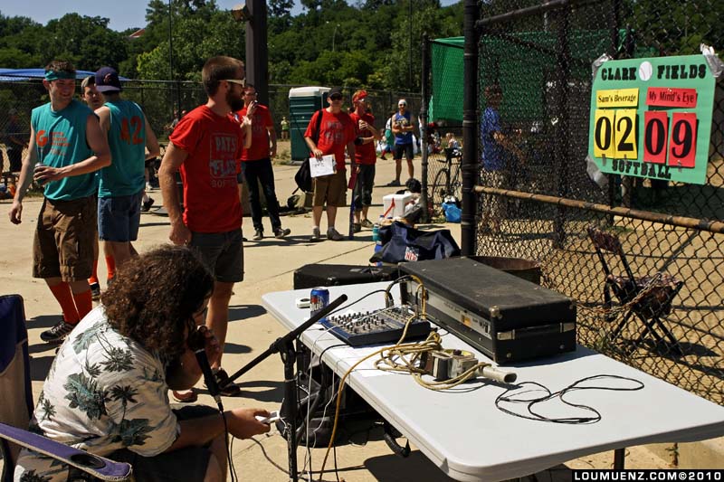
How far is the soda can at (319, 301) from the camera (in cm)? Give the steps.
Edges: (317, 287), (317, 313)
True span ≈ 12.3 cm
Span in the image = 313 − 287 = 26 px
Focal length ≈ 740 px
Distance = focal length × true span ÷ span in the image = 740 × 12.3 ÷ 26 = 350.1 cm
